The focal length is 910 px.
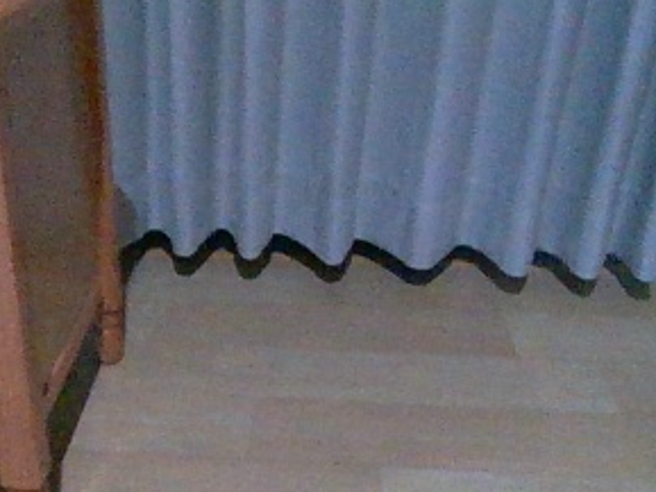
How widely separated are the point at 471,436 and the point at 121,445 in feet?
1.325

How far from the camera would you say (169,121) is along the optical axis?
118.9 centimetres

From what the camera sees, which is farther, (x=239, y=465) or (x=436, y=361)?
(x=436, y=361)

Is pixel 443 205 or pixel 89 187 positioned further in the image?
pixel 443 205

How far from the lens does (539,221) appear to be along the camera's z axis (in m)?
1.302

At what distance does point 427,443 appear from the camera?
103.2 centimetres

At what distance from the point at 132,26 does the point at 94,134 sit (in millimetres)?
237

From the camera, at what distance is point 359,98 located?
1186mm

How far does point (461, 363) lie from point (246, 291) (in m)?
0.354

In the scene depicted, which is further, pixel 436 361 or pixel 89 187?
pixel 436 361

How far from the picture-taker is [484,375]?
46.37 inches

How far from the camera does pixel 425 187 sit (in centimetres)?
124.7

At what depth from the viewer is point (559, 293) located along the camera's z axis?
139.5 centimetres

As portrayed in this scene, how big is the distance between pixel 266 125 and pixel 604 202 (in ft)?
1.527

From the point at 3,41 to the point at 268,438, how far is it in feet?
1.806

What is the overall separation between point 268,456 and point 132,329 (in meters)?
0.353

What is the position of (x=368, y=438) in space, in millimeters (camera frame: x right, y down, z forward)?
(47, 223, 1035)

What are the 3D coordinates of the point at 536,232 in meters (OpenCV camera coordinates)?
(0.287, -0.015, 1.304)

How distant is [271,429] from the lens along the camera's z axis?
40.98 inches

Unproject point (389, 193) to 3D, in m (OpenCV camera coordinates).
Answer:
(0.081, -0.068, 1.263)

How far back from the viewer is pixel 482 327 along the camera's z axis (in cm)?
129.8
